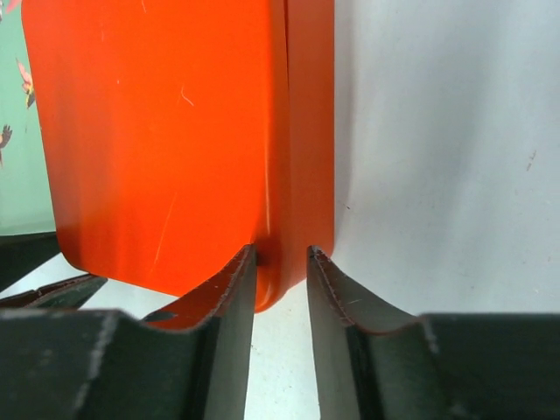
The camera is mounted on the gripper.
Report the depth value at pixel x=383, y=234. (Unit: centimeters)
Estimated at 18.5 cm.
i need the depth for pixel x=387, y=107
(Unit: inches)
Roughly 6.9 in from the viewpoint.
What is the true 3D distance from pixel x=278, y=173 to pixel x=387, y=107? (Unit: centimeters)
About 7.7 cm.
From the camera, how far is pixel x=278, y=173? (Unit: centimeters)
Looks like 13.8 cm.
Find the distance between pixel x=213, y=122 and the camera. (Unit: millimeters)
I'd estimate 145 mm.
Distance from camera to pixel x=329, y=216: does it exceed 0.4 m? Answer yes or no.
no
